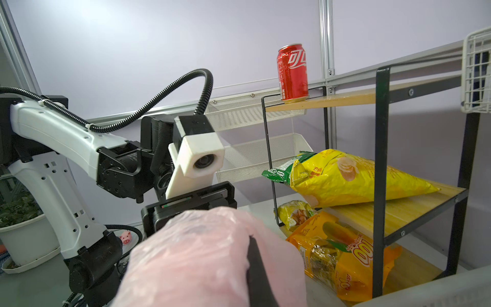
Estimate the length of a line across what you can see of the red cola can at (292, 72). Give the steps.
Physical span: about 6.1 cm
Edges: (278, 74), (306, 71)
Span in pixels = sqrt((306 - 278)^2 + (74 - 71)^2) = 28 px
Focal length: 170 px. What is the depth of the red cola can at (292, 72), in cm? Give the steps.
Depth = focal length * physical span / span in pixels = 170 * 6.1 / 28 = 37.0 cm
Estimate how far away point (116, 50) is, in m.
0.58
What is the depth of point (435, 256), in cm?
36.5
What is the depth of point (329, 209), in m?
0.29
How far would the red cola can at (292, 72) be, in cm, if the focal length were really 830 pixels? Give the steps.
Depth = focal length * physical span / span in pixels = 830 * 6.1 / 28 = 180.8 cm
